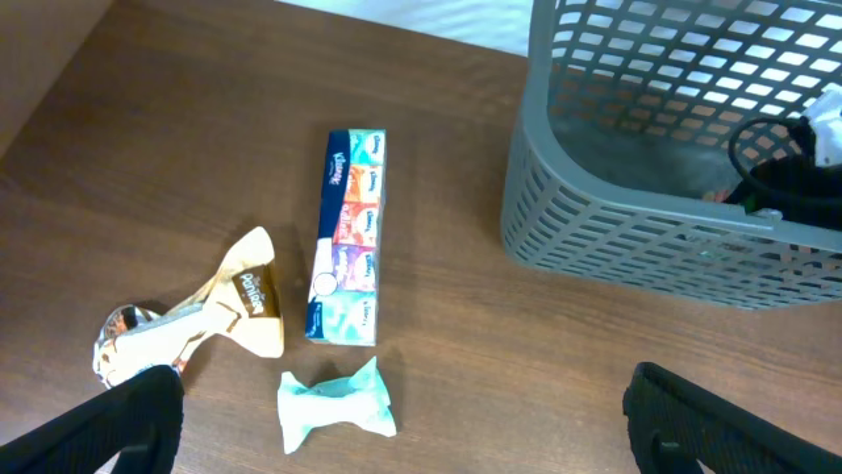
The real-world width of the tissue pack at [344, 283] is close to 7 centimeters.
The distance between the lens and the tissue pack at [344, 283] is 47 centimeters.
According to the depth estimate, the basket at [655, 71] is 52 centimeters from the camera.
